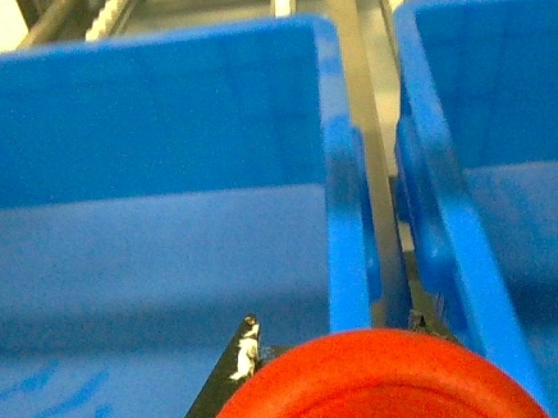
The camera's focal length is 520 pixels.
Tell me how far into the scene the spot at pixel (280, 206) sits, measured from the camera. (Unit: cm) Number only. 44.2
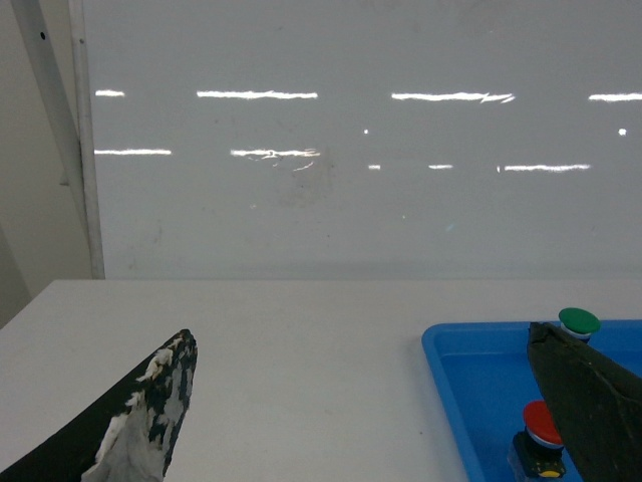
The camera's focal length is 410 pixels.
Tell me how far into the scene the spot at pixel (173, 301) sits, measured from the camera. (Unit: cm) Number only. 55.6
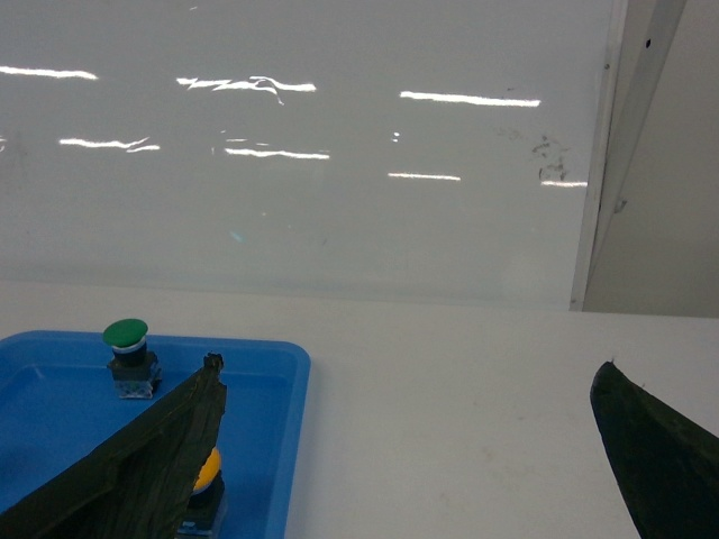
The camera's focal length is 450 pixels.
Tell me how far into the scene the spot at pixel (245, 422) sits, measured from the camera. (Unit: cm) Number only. 42.0
